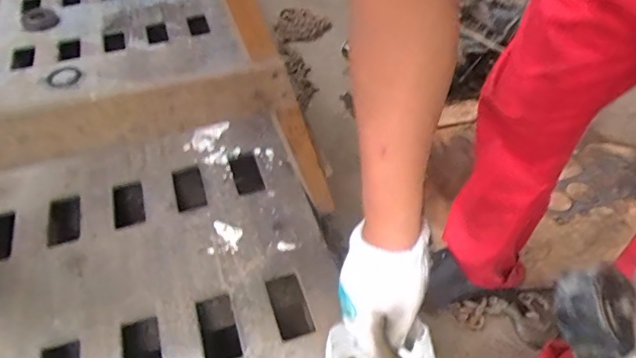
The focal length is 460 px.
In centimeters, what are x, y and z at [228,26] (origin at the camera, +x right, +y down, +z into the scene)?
(-23.5, -39.9, 121.4)

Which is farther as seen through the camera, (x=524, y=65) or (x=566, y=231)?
(x=566, y=231)

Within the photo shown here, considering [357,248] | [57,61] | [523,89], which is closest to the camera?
[357,248]

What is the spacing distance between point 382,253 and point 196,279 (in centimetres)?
40.3

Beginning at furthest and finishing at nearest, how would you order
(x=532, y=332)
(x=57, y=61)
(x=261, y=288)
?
(x=57, y=61) → (x=532, y=332) → (x=261, y=288)

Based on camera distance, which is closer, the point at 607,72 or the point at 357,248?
the point at 357,248

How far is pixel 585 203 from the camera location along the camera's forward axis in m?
1.147

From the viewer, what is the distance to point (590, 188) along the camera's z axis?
1173mm

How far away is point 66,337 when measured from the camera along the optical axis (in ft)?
2.263

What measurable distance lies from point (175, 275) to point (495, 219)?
0.532 metres

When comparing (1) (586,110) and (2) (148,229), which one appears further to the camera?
(2) (148,229)

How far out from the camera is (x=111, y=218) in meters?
0.832

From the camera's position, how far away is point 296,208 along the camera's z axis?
32.04 inches

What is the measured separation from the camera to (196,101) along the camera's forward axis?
56.8 centimetres

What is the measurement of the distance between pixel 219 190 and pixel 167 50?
0.527m

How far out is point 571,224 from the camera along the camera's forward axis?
1104mm

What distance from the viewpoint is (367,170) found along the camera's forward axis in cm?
41.4

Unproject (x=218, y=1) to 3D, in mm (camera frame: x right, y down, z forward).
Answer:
(-281, -501, 1305)

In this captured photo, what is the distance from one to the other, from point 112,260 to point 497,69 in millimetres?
669

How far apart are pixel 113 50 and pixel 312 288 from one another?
883 mm

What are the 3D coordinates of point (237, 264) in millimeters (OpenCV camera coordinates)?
(-130, 138, 746)

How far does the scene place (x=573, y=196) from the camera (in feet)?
3.811

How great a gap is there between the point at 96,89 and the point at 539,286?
3.596ft
